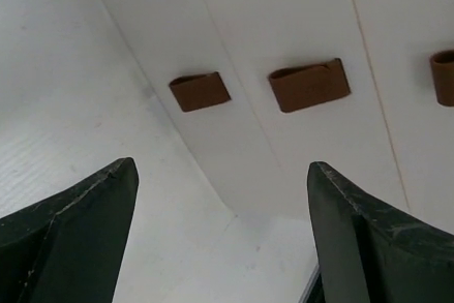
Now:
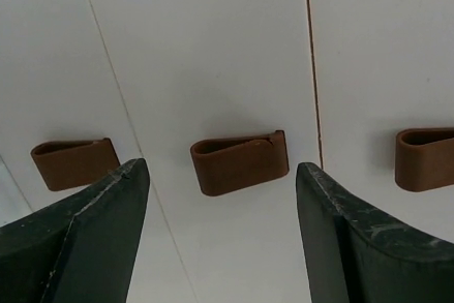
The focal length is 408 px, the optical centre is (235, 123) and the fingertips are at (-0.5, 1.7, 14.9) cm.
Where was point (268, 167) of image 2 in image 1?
[330, 88]
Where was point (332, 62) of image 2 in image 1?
out of view
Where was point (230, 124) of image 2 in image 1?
[298, 55]
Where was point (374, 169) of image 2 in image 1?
[419, 89]
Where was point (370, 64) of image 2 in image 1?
out of view
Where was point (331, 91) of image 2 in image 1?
[371, 22]
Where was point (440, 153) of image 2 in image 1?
out of view
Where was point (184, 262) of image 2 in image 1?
[283, 170]
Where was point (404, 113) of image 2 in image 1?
[437, 36]
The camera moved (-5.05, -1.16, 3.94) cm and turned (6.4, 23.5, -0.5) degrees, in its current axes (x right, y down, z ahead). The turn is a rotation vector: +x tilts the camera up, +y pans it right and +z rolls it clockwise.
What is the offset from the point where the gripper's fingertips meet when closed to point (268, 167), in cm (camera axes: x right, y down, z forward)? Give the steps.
Match in image 1: (330, 88)
Lens distortion: small
Without the rotation = (330, 88) rotated by (-6.4, -23.5, 0.5) degrees = (160, 135)
Parallax in x = 160 - 268 = -108 px
Pixels from centre = 160 - 235 = -75 px
Depth = (focal length · move right - pixels from centre · move ahead) / parallax = (408 · (-5.05) - (-75) · 3.94) / (-108) = (-2060.4 - (-295.5)) / (-108) = -1764.9 / (-108) = 16.3 cm
Right of the camera = (x - centre x) · depth / focal length = (268 - 235) · 16.3 / 408 = 1.3 cm
Down from the camera = (y - centre y) · depth / focal length = (167 - 123) · 16.3 / 408 = 1.8 cm
Offset = (right, down, depth) - fingertips = (1.3, 1.8, 16.3) - (-0.5, 1.7, 14.9) = (1.8, 0.1, 1.4) cm
Between the fingers? maybe
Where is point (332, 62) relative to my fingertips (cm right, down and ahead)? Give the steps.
Match in image 1: out of view, so can't triangulate
Estimated depth ≈ 13.9 cm
Right of the camera = (x - centre x) · depth / focal length = (332 - 235) · 13.9 / 408 = 3.3 cm
Down from the camera = (y - centre y) · depth / focal length = (62 - 123) · 13.9 / 408 = -2.1 cm
Offset = (right, down, depth) - fingertips = (3.3, -2.1, 13.9) - (-0.5, 1.7, 14.9) = (3.8, -3.8, -1.0) cm
Between the fingers? no
